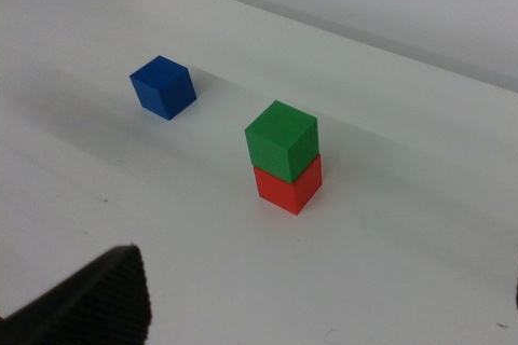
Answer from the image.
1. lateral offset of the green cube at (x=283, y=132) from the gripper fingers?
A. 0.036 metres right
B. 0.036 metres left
B
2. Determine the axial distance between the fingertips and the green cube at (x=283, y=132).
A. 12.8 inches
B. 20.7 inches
A
